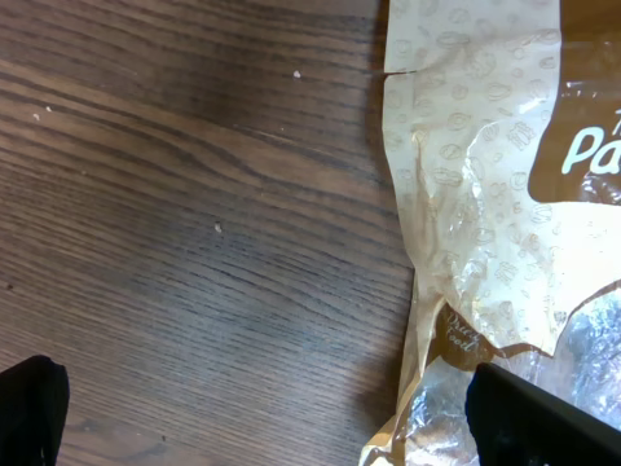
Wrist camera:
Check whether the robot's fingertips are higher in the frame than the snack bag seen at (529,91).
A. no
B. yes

A

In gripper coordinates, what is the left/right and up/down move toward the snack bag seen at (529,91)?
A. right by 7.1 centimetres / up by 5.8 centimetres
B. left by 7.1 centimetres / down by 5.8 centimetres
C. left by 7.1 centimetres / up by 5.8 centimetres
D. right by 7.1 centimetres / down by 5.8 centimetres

A

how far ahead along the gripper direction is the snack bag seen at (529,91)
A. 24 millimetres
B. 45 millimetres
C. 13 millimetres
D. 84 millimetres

B

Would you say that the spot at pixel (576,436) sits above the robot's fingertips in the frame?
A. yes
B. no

B

